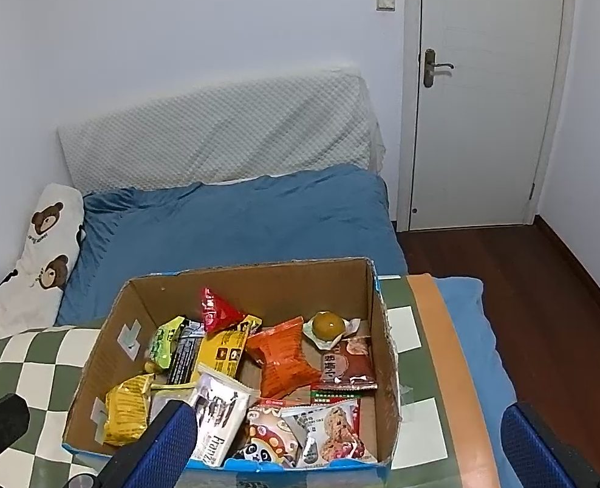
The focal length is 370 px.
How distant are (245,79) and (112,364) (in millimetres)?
1485

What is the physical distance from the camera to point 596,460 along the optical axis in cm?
86.6

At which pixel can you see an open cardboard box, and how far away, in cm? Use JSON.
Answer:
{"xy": [108, 347], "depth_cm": 41.9}

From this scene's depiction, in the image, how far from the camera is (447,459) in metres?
0.32

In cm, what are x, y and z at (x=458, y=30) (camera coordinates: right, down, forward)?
(69.1, -103.6, 144.1)

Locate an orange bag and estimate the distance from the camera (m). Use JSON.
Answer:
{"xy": [284, 359], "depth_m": 0.419}

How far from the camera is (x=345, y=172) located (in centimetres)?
164.6

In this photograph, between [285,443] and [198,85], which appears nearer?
[285,443]

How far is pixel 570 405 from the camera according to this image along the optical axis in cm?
108.1

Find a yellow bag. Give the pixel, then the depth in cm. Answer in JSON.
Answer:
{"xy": [127, 417], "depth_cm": 34.7}

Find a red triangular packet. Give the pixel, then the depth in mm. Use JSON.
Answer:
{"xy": [218, 310], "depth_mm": 468}

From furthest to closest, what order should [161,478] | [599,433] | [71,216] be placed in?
[71,216]
[599,433]
[161,478]

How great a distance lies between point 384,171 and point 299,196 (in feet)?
1.96

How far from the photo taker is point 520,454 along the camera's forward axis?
0.08 metres

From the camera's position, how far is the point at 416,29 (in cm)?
145.5

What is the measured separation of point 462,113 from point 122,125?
65.08 inches

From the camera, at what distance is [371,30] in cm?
147.2

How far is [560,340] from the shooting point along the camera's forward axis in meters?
1.34

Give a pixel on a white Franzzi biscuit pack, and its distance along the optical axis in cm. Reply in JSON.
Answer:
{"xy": [220, 426], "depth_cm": 34.8}

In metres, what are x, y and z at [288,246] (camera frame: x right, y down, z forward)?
(-0.038, 0.008, 1.274)

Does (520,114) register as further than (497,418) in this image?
Yes

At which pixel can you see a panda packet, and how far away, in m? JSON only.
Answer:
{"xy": [263, 441], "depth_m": 0.352}

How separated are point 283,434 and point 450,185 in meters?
1.85
